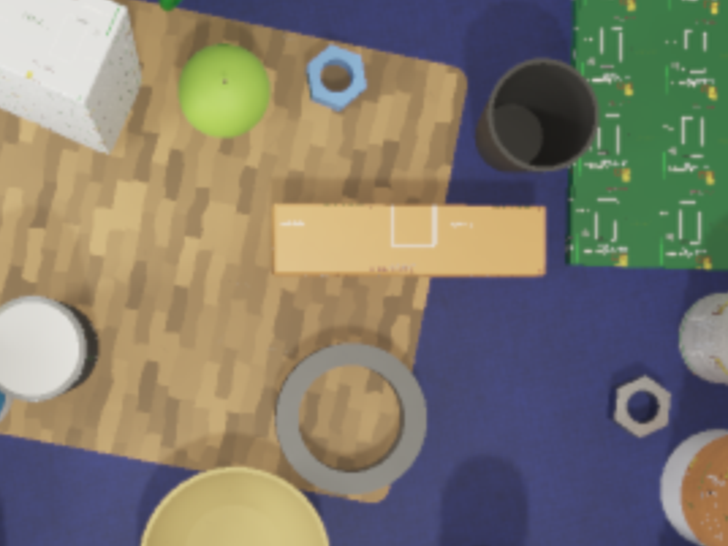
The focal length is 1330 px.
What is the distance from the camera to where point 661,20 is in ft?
3.243

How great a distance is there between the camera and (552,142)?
963 mm

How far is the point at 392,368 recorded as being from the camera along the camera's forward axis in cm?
94.2

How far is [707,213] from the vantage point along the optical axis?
98.6 centimetres

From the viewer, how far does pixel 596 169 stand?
977 mm

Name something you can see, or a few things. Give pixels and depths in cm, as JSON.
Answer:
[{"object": "can", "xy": [39, 349], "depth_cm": 81.7}, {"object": "cup", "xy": [539, 118], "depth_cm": 98.2}]
